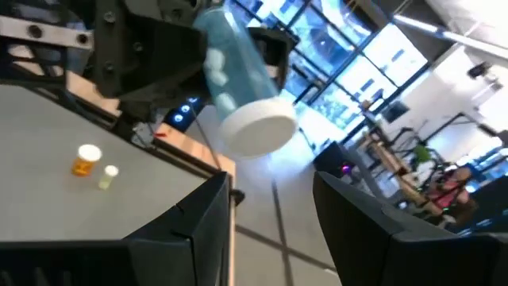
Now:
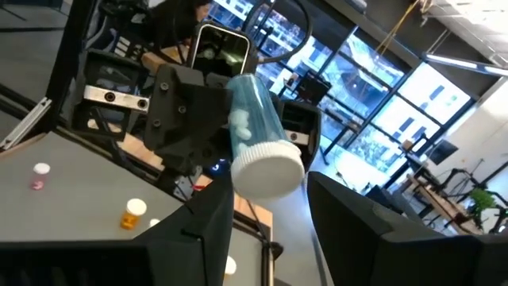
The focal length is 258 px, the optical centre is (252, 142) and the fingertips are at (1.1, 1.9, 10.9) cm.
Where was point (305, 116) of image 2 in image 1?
[271, 45]
